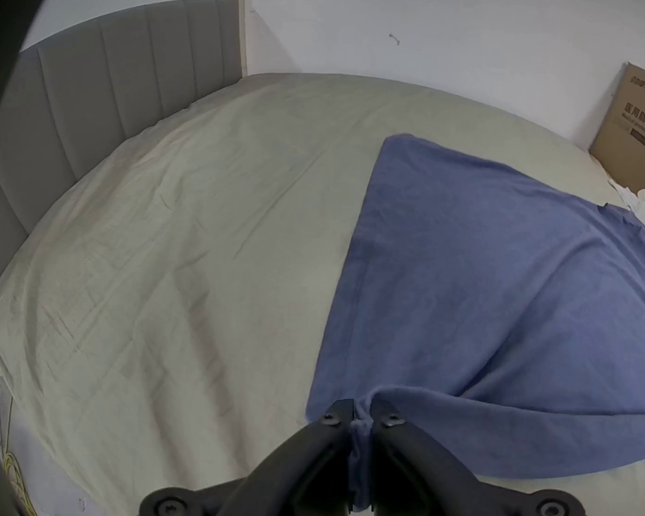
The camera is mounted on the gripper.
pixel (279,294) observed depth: 20.6 cm
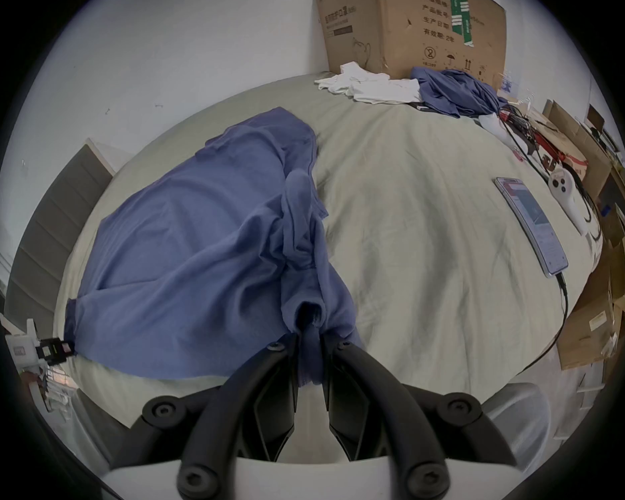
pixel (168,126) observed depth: 72.1 cm
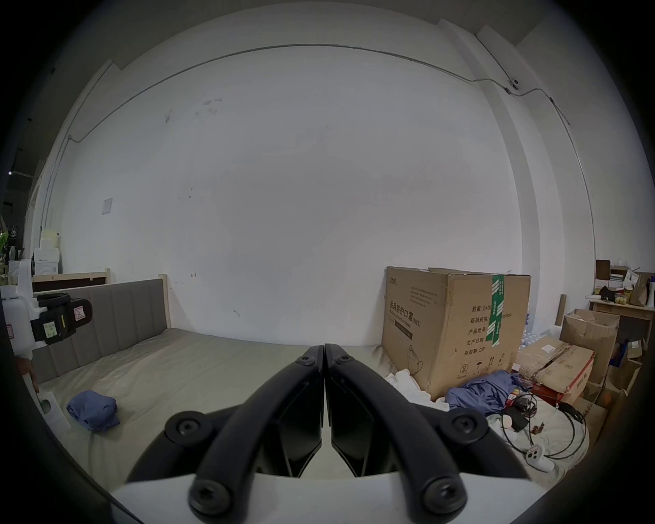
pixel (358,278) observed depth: 114.1 cm
